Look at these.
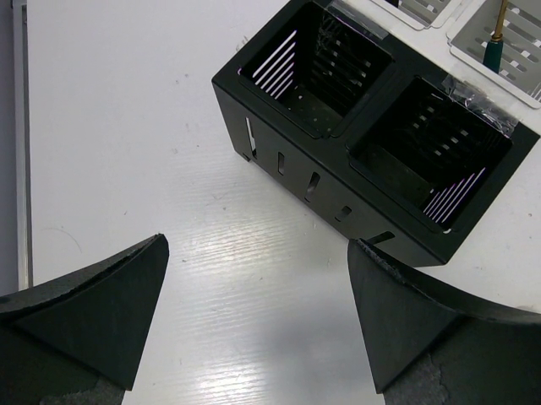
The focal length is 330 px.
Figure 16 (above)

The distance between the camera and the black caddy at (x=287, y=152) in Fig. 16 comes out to 9.1 in.
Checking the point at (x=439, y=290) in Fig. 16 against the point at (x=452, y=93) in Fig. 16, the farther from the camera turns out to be the point at (x=452, y=93) in Fig. 16.
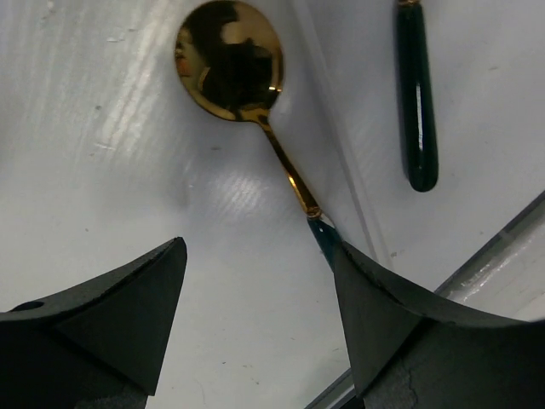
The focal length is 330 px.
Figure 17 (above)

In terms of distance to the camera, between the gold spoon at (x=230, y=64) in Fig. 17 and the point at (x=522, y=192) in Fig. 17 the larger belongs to the point at (x=522, y=192) in Fig. 17.
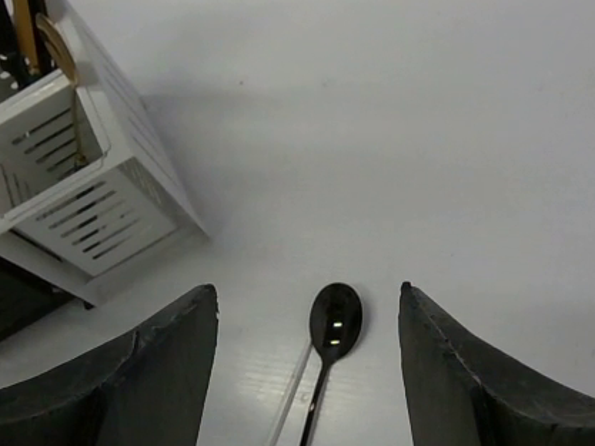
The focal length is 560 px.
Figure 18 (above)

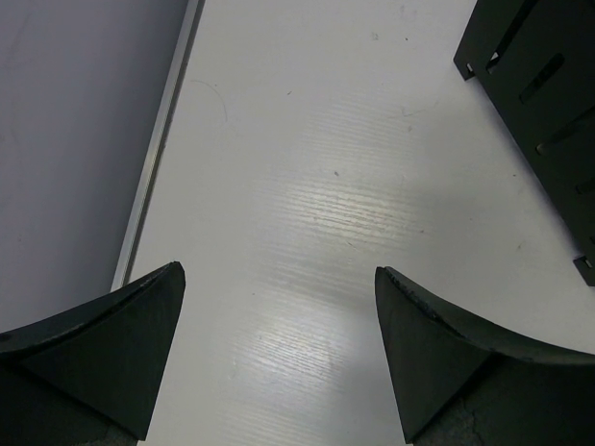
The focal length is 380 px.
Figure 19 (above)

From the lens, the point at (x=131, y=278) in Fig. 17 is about 3.8 in away.
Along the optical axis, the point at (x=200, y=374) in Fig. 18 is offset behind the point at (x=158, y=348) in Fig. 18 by 1.2 in.
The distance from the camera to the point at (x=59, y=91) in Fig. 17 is 5.2 in.
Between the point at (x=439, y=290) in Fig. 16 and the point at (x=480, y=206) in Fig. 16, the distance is 5.6 in.
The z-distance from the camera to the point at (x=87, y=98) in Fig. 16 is 14.4 in.
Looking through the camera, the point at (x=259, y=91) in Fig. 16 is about 8.6 in away.
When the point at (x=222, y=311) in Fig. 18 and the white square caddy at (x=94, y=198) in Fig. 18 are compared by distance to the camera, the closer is the white square caddy at (x=94, y=198) in Fig. 18.
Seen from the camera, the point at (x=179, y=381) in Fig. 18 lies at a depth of 4.4 in.
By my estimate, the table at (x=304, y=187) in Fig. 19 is 11.9 in from the camera.
